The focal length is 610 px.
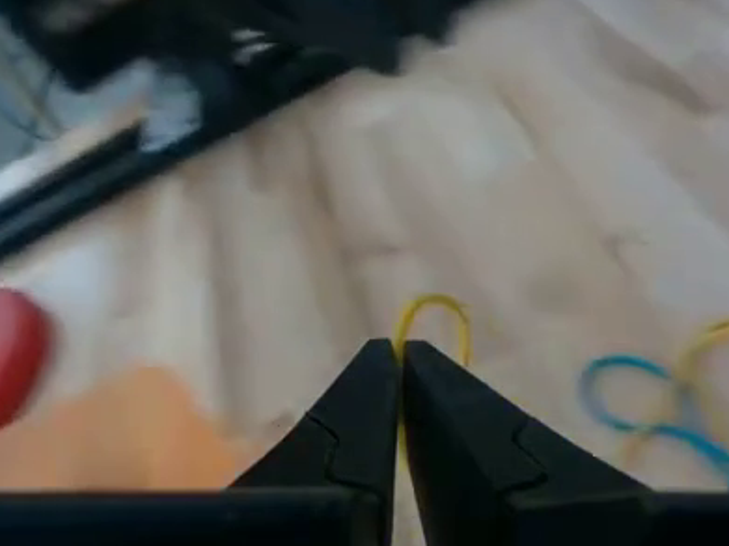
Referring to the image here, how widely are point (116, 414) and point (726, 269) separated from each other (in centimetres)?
28.7

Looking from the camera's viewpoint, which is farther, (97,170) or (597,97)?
(97,170)

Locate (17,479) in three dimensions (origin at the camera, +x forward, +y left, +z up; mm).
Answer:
(313, 183, -109)

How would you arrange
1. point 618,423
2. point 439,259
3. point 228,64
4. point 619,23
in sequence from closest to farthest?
point 618,423
point 439,259
point 619,23
point 228,64

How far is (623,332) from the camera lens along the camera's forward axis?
26.4cm

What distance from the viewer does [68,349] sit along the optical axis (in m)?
0.417

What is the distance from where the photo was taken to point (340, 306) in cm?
33.9

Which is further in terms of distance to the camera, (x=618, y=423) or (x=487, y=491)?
(x=618, y=423)

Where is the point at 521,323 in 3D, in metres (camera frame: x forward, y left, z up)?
(0.287, -0.073, -0.024)

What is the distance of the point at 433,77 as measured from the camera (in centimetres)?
43.3

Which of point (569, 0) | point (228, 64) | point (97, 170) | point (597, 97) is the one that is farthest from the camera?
point (97, 170)

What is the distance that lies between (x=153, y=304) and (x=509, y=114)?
0.265 m

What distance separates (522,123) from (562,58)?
0.199ft

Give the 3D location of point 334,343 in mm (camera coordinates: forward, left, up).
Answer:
(324, 16, -38)

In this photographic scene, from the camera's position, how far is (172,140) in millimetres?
493

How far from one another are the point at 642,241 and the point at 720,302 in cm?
4.6

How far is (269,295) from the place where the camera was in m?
0.367

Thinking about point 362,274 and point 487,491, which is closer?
point 487,491

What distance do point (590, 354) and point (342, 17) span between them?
17.8cm

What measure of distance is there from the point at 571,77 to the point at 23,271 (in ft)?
1.500

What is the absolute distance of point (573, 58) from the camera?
0.384 m

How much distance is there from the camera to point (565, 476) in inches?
2.42

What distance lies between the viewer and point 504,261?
31.2cm
